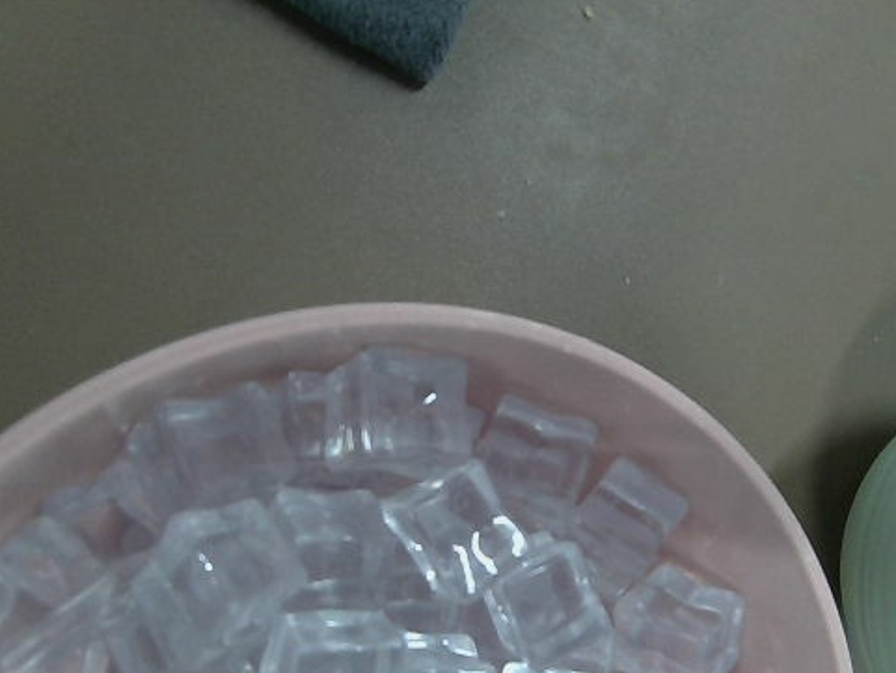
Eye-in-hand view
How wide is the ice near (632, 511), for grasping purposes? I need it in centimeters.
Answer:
About 2.3 cm.
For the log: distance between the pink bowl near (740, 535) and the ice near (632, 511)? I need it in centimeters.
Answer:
About 2.4 cm.
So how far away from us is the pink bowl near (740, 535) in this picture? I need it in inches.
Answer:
About 7.5 in.
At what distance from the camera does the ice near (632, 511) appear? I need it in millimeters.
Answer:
About 196 mm.
